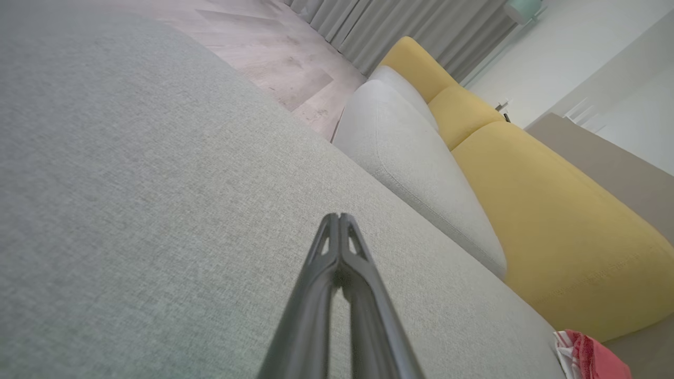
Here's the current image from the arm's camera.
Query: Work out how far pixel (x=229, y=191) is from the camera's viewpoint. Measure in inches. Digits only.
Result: 7.4
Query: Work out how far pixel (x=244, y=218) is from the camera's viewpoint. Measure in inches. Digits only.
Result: 7.1
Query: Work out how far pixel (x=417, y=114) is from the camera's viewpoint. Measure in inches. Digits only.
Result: 48.4
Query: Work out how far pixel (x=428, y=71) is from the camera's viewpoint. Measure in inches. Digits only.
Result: 98.3
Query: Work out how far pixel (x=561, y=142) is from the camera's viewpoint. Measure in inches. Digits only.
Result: 53.4
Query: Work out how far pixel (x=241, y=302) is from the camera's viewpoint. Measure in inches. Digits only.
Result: 5.7
